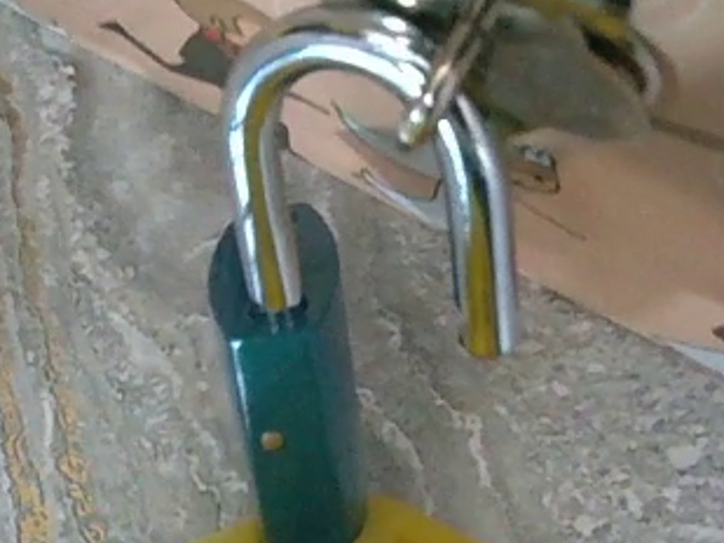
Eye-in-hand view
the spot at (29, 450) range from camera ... 10.3 cm
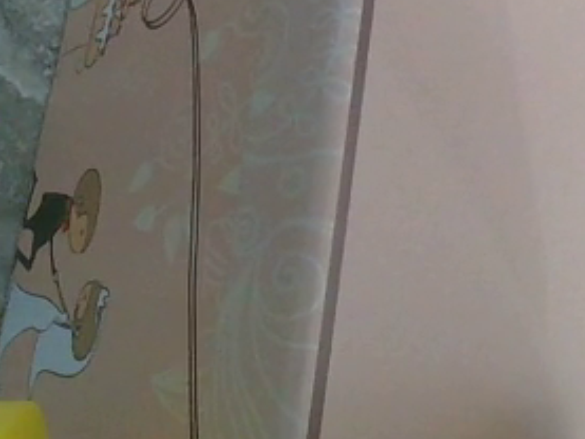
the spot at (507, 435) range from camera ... 9.5 cm
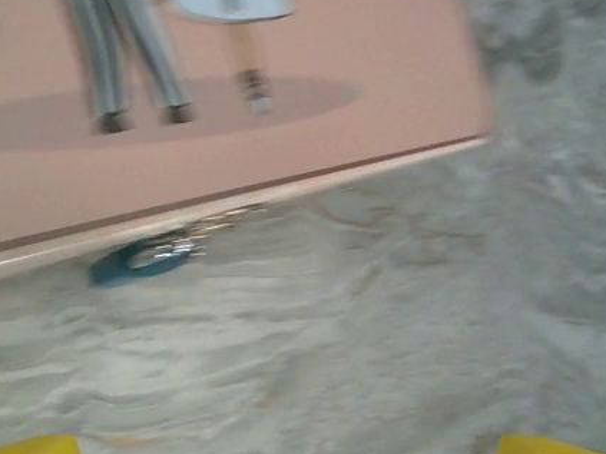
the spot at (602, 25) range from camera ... 57.6 cm
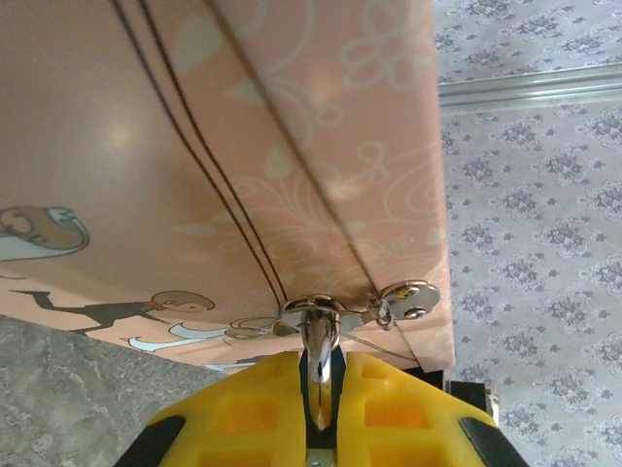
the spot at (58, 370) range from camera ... 13.6 cm
